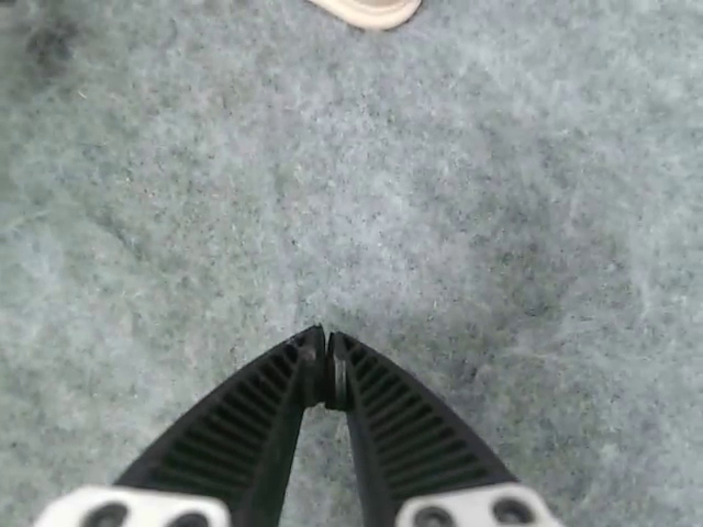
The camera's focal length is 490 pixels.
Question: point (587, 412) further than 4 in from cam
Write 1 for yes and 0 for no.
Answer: 1

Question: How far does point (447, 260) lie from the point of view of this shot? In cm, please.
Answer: approximately 16 cm

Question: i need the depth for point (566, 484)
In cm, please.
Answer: approximately 16 cm

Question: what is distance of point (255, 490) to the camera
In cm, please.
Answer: approximately 8 cm

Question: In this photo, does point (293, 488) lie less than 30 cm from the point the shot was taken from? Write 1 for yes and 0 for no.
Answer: 1

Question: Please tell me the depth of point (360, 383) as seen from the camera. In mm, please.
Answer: approximately 106 mm

